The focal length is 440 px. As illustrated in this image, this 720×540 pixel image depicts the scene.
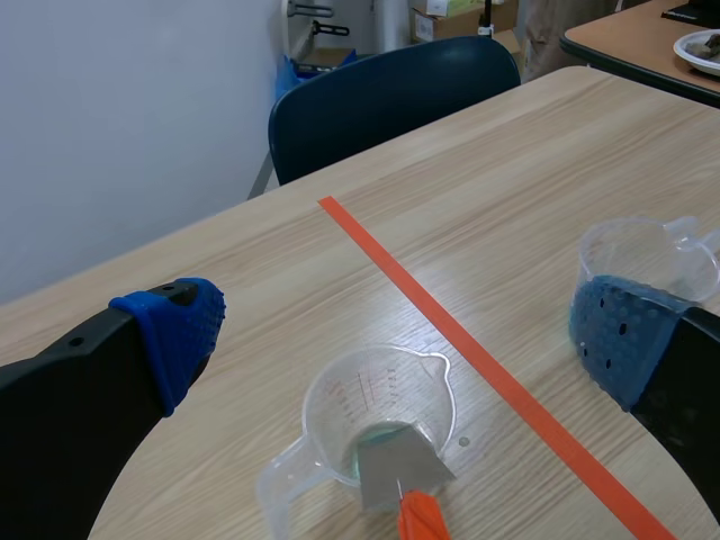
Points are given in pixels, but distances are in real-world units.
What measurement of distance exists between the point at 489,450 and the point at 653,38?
0.837 meters

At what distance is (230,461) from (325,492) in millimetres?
81

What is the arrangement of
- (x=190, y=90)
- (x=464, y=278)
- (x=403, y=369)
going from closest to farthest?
1. (x=403, y=369)
2. (x=464, y=278)
3. (x=190, y=90)

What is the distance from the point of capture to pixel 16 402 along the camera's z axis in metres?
0.061

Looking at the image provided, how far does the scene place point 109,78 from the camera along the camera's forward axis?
954mm

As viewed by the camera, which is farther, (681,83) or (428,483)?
(681,83)

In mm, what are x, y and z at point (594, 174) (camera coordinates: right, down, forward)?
(285, -129, 541)

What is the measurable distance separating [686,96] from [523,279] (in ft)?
1.638

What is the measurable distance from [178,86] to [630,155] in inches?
42.84

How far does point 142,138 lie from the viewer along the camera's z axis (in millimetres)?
1049

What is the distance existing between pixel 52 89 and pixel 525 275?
90.7 cm

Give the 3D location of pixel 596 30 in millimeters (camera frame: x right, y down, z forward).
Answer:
(446, -476, 837)

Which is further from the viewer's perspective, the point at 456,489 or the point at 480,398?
the point at 480,398

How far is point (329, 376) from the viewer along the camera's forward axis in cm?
29.6

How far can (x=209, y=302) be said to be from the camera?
0.342 feet

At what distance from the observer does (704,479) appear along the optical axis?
80 mm

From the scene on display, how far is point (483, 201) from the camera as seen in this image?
0.528m

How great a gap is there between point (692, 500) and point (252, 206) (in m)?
0.522

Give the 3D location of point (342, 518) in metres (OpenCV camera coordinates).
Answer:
(-0.015, 0.168, 0.307)

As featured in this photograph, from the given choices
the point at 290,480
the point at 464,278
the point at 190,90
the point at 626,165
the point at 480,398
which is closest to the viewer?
the point at 290,480

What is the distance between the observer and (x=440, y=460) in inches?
12.53

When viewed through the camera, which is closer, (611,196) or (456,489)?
(456,489)

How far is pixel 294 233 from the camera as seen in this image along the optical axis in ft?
1.732
